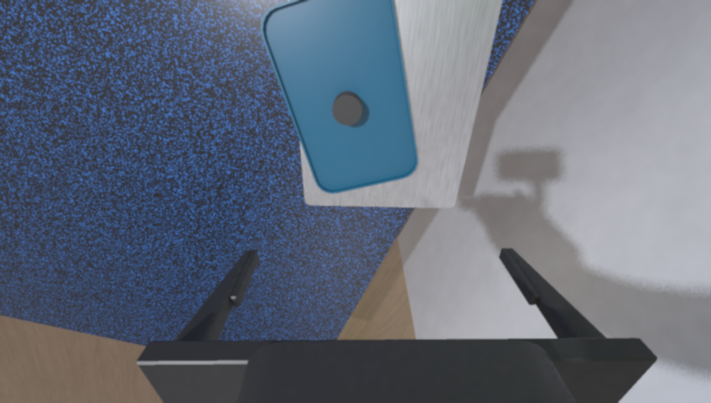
(1) The cap @ (x=347, y=108) is less than 220 millimeters from camera, true? Reply YES or NO.
Solution: NO
(2) What distance is the tray @ (x=334, y=65) from the camera at (millimetres)?
Solution: 363
(3) Can you tell how much farther the camera is from pixel (x=124, y=350) than from pixel (x=35, y=31) (millimetres)?
Solution: 1682
(4) So which is further, pixel (x=708, y=80) or pixel (x=385, y=283)?
Solution: pixel (x=385, y=283)
